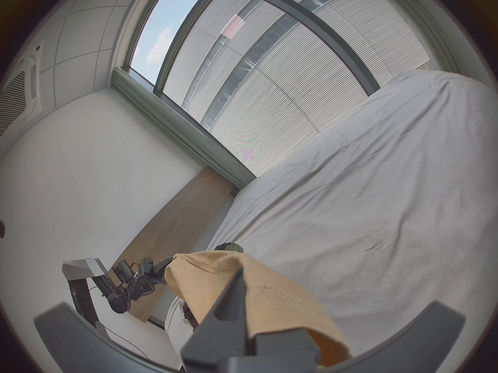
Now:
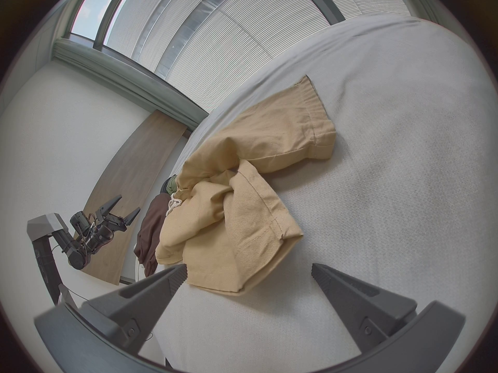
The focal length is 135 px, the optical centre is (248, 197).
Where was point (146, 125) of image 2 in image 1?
[198, 179]
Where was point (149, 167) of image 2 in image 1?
[197, 220]
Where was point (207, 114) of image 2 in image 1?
[253, 178]
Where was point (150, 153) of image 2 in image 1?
[200, 207]
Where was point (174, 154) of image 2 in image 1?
[220, 211]
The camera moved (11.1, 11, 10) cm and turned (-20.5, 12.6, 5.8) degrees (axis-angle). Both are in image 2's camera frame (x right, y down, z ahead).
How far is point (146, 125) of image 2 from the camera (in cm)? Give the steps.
In image 1: (198, 179)
Lens distortion: too large to triangulate
Depth by eye ~ 95.2 cm
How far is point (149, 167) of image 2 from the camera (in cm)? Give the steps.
In image 1: (197, 220)
Lens distortion: too large to triangulate
Depth by eye ~ 91.4 cm
